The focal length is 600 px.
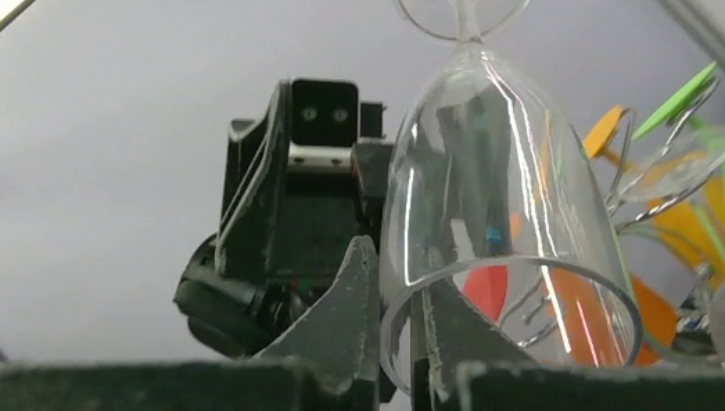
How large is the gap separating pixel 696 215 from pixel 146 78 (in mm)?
663

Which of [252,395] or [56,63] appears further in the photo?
[56,63]

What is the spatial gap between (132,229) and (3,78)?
250 mm

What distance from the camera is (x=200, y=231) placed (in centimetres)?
79.7

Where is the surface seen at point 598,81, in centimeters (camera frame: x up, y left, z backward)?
(17.6, -33.4, -82.0)

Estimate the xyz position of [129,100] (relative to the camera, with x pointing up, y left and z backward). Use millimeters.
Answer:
(136, 299, -792)

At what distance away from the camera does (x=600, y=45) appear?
2.689 ft

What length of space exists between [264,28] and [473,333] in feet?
2.524

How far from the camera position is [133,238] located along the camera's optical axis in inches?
31.26

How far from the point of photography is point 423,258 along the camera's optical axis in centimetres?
11.6

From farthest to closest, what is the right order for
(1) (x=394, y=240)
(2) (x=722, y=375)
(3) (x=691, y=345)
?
1. (3) (x=691, y=345)
2. (1) (x=394, y=240)
3. (2) (x=722, y=375)

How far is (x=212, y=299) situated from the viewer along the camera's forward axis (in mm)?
358

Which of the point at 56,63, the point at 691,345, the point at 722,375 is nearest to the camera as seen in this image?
the point at 722,375

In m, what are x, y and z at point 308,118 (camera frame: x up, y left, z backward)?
(0.051, 0.031, -0.354)

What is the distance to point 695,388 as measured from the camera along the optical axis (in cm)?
3.3

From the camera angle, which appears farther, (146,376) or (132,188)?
(132,188)

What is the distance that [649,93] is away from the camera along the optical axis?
82.2cm

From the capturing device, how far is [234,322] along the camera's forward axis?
0.354 m

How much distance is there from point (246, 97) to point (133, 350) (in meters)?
0.355

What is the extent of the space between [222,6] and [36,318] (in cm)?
46.4

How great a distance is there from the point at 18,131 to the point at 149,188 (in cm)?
17.6

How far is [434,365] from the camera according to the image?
2.98 inches

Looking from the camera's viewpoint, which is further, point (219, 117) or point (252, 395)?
point (219, 117)
